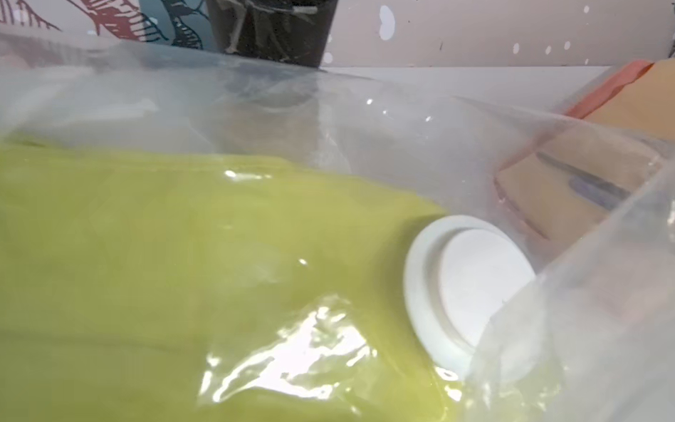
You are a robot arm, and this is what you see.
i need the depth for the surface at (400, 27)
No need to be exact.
48 centimetres
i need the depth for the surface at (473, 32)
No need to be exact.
51 centimetres
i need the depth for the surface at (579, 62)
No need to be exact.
59 centimetres
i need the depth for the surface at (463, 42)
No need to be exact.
52 centimetres
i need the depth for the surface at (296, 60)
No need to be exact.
25 centimetres
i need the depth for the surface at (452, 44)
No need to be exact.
51 centimetres
